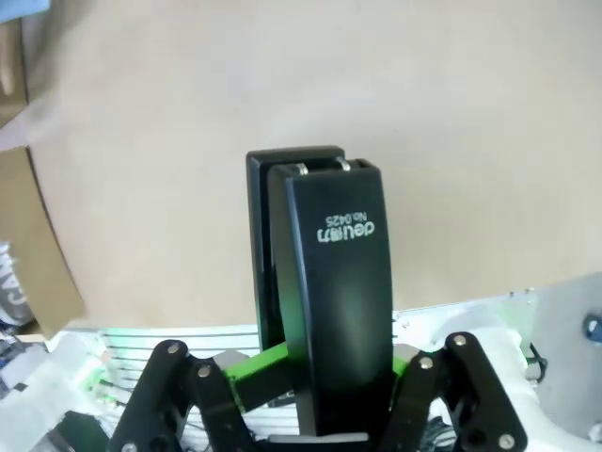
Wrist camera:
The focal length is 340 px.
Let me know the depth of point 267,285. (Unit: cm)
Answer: 12.7
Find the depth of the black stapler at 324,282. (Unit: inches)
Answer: 3.4
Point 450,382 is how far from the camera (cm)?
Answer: 10.0
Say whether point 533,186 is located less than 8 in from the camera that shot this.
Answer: No.
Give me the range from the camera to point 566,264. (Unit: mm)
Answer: 290
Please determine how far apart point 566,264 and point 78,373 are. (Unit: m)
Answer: 0.849
